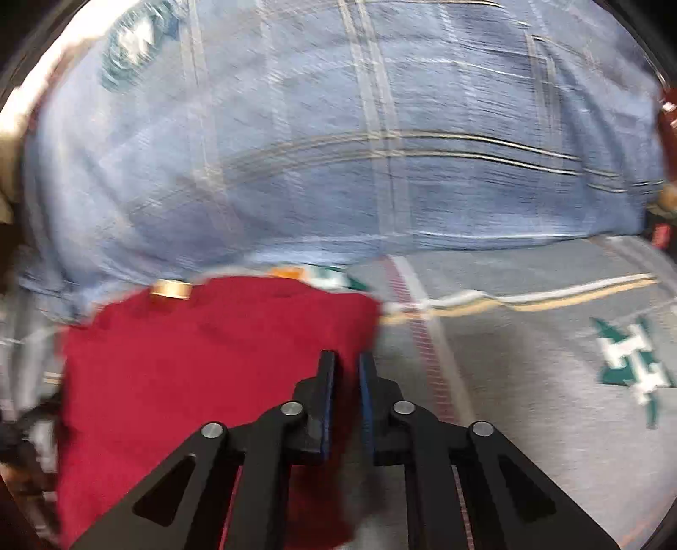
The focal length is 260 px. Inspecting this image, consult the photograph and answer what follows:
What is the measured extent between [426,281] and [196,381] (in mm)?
178

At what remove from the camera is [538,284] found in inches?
6.45

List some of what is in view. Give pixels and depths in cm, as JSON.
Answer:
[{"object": "folded dark-red knit garment", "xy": [203, 372], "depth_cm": 13.6}, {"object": "grey patterned bedsheet", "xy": [529, 381], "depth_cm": 11.4}]

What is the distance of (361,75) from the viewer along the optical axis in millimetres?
163

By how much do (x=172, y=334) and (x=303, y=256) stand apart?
0.470 feet

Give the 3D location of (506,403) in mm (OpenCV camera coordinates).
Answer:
(91, 66, 110)

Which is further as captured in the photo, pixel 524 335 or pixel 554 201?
pixel 554 201

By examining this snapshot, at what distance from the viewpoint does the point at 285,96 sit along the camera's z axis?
175 mm

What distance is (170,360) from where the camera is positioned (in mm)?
147

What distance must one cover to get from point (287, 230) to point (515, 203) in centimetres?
22.6

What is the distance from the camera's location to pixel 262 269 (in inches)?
9.94

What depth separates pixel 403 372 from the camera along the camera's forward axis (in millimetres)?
143

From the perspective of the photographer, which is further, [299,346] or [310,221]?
[310,221]

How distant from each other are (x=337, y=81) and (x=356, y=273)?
171 mm

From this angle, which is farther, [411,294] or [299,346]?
[411,294]

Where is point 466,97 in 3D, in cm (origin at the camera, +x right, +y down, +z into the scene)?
(10.6, -15.8, 15.9)

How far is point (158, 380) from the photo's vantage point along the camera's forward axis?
5.26 inches

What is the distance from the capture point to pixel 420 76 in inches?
6.18
